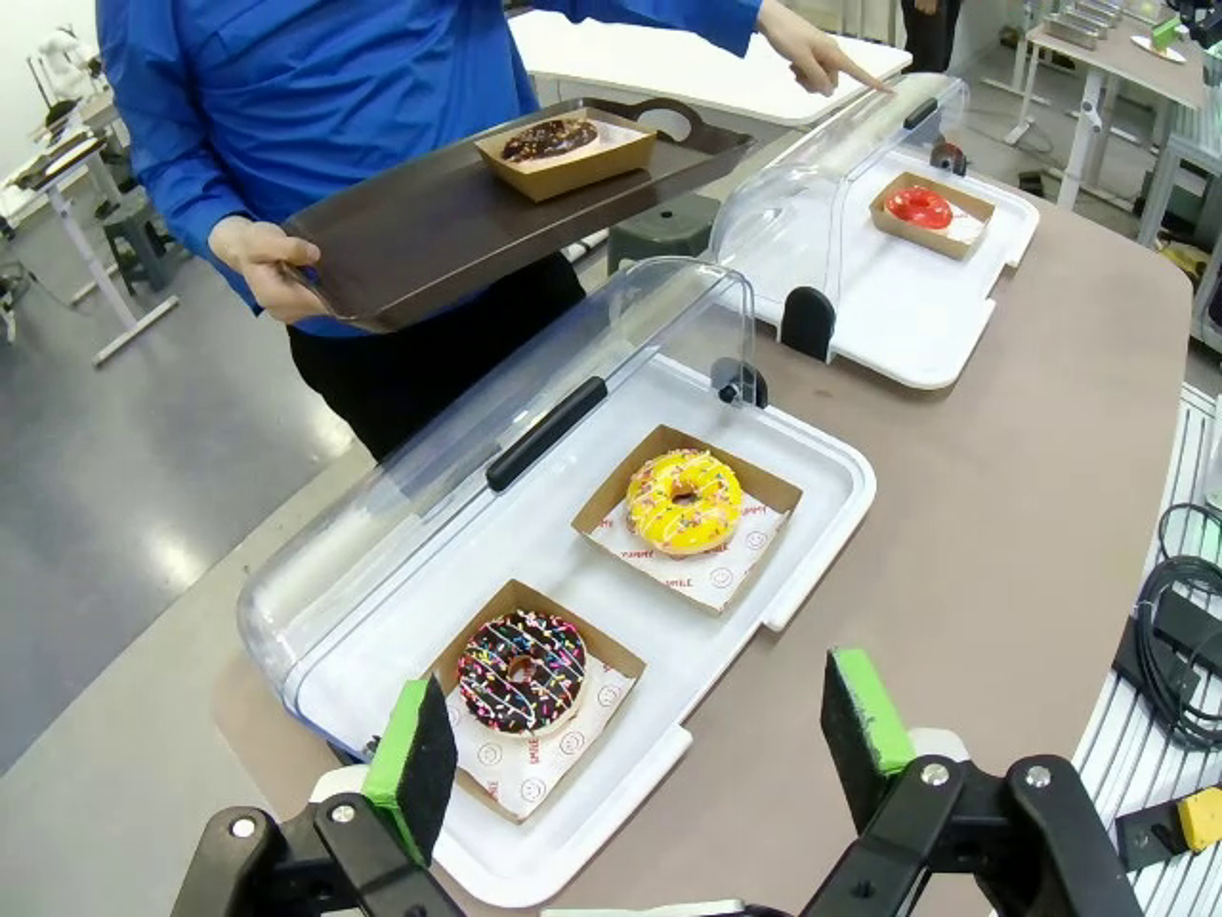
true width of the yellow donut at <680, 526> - 9.1 cm
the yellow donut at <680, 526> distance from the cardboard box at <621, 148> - 32.7 cm
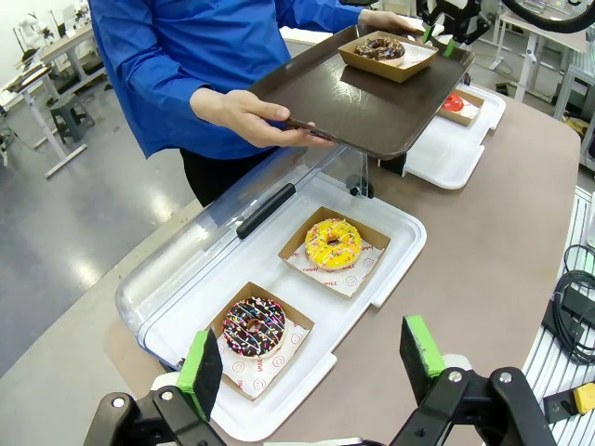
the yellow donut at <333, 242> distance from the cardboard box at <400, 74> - 29.5 cm
